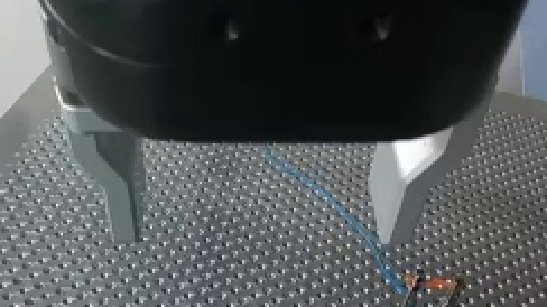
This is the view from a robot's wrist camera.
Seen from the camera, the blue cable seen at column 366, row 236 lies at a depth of seventy-two centimetres.
